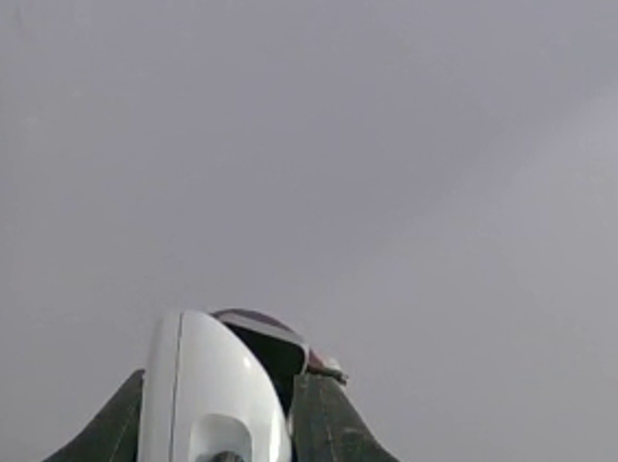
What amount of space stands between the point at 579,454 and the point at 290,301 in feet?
1.06

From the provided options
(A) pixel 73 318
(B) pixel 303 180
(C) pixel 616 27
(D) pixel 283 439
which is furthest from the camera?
(C) pixel 616 27

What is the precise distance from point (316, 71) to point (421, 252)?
0.692ft

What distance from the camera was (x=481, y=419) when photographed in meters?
0.84

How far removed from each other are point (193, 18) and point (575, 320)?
0.49m

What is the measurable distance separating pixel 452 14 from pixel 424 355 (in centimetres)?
35.3

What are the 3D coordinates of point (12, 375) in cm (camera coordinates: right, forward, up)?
(-27.8, 78.5, -13.5)

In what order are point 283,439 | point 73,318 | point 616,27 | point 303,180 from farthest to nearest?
point 616,27
point 303,180
point 73,318
point 283,439

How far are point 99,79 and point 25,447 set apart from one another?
1.183 ft

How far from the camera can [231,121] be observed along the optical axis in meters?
0.85

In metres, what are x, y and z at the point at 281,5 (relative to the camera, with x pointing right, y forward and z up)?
(-0.029, 0.883, 0.227)

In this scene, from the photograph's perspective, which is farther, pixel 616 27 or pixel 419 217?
pixel 616 27

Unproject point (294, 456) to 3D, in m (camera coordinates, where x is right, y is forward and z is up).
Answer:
(-0.002, 0.113, -0.030)

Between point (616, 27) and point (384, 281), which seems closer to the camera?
point (384, 281)

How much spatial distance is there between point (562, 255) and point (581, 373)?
12.0cm

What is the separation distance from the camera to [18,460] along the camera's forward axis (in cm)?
77.4

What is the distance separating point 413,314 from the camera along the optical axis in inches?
33.33

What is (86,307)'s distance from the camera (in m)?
0.81

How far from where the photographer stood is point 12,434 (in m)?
0.78

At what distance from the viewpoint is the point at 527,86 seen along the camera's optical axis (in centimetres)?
90.1

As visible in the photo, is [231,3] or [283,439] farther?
[231,3]

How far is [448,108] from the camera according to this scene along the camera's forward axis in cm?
88.6

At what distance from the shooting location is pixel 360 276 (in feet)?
2.78
